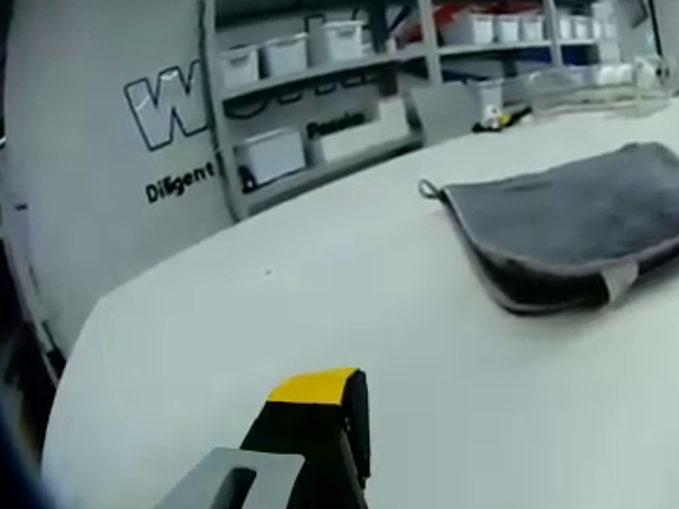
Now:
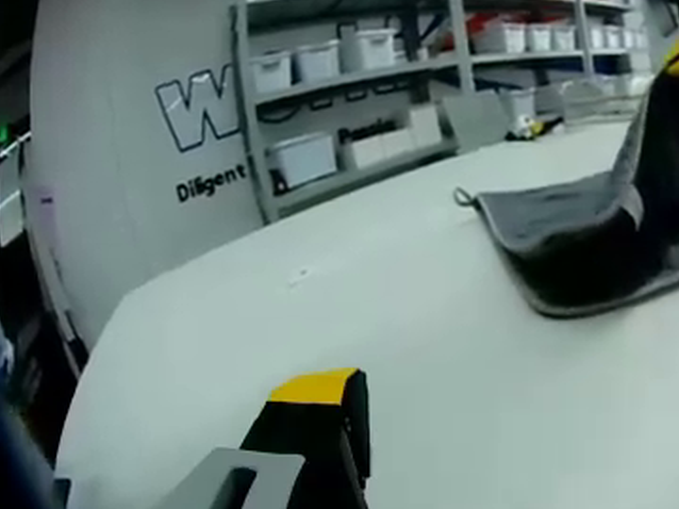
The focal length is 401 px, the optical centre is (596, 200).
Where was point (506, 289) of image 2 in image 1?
[477, 285]
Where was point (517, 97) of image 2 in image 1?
[485, 88]
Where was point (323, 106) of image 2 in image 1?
[291, 100]
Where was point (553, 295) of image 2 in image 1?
[524, 291]
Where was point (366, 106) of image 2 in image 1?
[335, 99]
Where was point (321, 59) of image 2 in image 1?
[289, 52]
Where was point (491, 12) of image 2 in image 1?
[459, 3]
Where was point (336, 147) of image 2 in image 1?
[305, 142]
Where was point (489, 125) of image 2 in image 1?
[457, 117]
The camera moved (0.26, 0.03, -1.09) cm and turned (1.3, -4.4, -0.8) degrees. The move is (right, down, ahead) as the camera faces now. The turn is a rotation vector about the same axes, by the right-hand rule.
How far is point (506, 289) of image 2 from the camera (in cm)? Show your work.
Match in image 1: (477, 285)
Lens distortion: small
With the camera's turn undone = (477, 285) rotated by (-1.3, 4.4, 0.8) degrees = (508, 291)
Parallax in x = 508 - 506 = 2 px, too small to triangulate
Estimated depth ~ 35.1 cm
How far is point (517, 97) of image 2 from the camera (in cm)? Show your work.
Match in image 1: (485, 88)
Lens distortion: small
With the camera's turn undone = (485, 88) rotated by (-1.3, 4.4, 0.8) degrees = (520, 98)
Parallax in x = 520 - 517 = 3 px, too small to triangulate
Estimated depth ~ 313.1 cm
